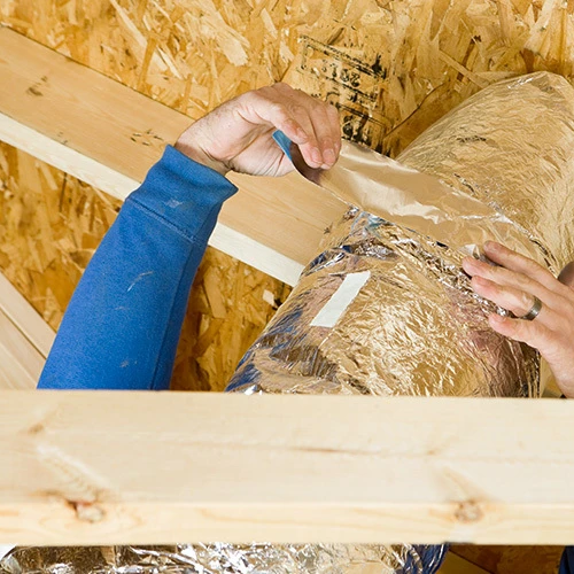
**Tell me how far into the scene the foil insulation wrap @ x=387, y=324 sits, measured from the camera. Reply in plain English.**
The distance from the camera to the foil insulation wrap @ x=387, y=324 comes out to 1161 mm.

